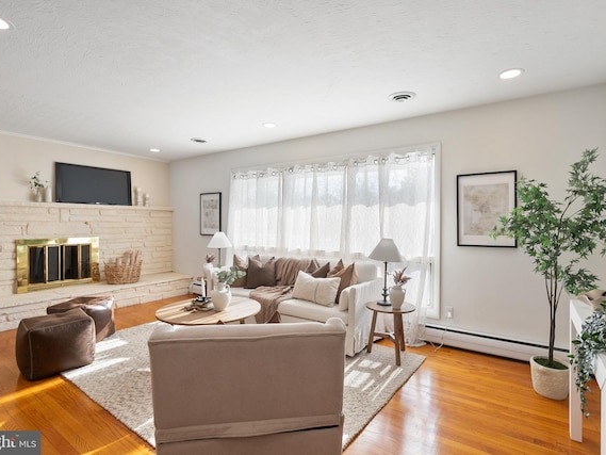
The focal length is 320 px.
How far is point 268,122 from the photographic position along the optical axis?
376 cm

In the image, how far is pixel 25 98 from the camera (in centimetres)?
307

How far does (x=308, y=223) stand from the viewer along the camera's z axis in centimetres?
441

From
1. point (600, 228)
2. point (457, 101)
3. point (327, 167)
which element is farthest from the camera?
point (327, 167)

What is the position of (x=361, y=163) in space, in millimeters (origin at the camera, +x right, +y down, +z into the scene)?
(737, -801, 3947)

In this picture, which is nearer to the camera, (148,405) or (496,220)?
(148,405)

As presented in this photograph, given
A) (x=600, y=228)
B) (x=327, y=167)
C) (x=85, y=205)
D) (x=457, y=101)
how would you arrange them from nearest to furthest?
(x=600, y=228) → (x=457, y=101) → (x=327, y=167) → (x=85, y=205)

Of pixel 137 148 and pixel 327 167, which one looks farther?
pixel 137 148

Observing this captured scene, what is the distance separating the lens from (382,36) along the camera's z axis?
6.55ft

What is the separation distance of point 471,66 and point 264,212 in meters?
3.25

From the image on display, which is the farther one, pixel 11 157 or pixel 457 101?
pixel 11 157

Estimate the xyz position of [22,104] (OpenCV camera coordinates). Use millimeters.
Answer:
(-2823, -1237, 3239)

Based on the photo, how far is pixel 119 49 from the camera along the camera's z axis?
85.8 inches

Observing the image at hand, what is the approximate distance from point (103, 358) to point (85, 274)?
253cm

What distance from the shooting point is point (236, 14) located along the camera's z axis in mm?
1793

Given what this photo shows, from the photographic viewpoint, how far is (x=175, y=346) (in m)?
1.17

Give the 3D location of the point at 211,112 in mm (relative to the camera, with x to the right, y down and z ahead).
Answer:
(-989, -1248, 3446)

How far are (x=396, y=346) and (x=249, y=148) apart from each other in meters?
3.66

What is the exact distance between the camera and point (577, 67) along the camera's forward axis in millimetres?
2388

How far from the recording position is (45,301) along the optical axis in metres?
4.17

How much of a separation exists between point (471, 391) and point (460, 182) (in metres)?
1.97

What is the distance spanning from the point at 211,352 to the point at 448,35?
2.24m

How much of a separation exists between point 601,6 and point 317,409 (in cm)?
252
